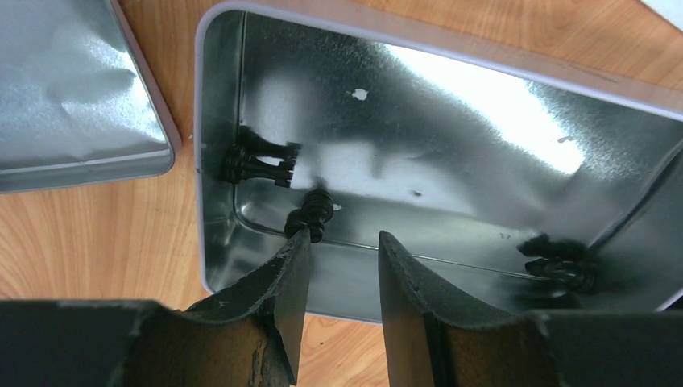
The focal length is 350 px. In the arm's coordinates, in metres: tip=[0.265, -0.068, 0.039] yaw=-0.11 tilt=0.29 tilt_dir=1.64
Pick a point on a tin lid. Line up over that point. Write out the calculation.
Tin lid: pixel (88, 132)
Going straight down, the gripper lands at: (348, 197)
Offset right in the image ≈ -0.116 m
Offset up in the image ≈ 0.033 m
Image right, in the arm's axes = (cos(yaw), sin(yaw)) = (cos(-0.11), sin(-0.11)) = (0.994, -0.110)
Image up, in the arm's axes = (-sin(yaw), cos(yaw)) = (0.110, 0.994)
Move = offset right × image right + offset up × image up = -0.116 × (0.994, -0.110) + 0.033 × (0.110, 0.994) = (-0.112, 0.046) m
Target = tip + move = (0.265, -0.068) + (-0.112, 0.046) = (0.153, -0.022) m
Distance to move = √((-0.112)² + 0.046²) = 0.121 m
Lined up before moving (within 0.02 m)? 0.121 ≥ 0.02, so no
